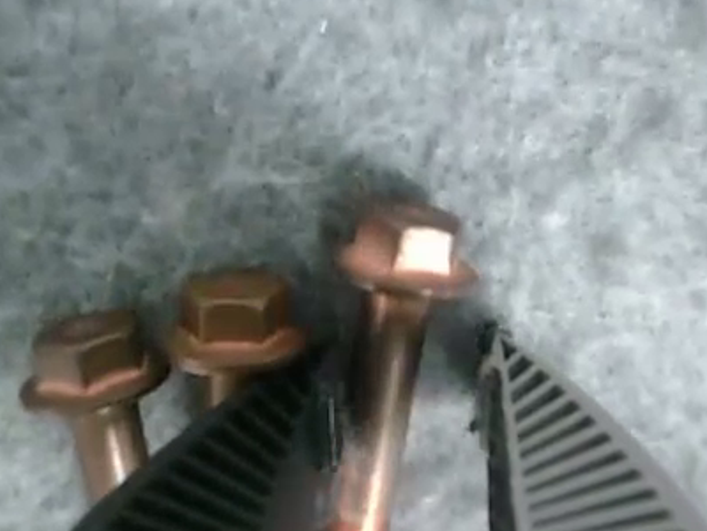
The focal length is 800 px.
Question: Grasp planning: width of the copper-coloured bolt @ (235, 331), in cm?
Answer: It measures about 1.8 cm.

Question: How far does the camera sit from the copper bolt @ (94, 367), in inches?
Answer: Looks like 4.2 in.

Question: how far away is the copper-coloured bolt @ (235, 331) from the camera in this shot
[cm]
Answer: Somewhere near 10.7 cm.

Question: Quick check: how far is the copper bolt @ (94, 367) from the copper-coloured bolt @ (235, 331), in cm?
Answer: About 2.0 cm, straight-line.

